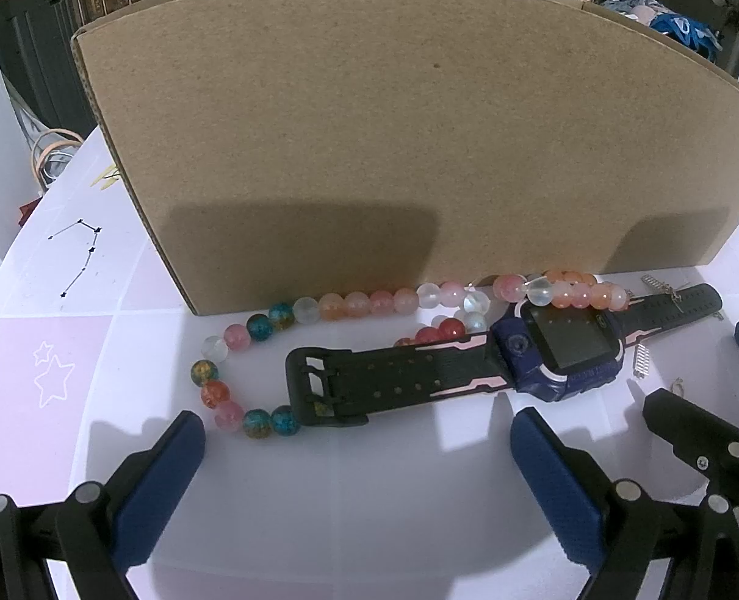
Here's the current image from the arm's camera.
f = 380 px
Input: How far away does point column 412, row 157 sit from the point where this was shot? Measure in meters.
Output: The depth of point column 412, row 157 is 0.087 m.
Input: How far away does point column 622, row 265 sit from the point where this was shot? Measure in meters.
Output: The camera sees point column 622, row 265 at a depth of 0.137 m.
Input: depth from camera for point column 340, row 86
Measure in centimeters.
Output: Looking through the camera, point column 340, row 86 is about 6.9 cm away.
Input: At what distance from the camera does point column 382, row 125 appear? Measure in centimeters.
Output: The depth of point column 382, row 125 is 7.9 cm.
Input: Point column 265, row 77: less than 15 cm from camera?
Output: yes
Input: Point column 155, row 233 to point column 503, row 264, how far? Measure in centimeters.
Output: The estimated distance from point column 503, row 264 to point column 155, row 233 is 11.3 cm.
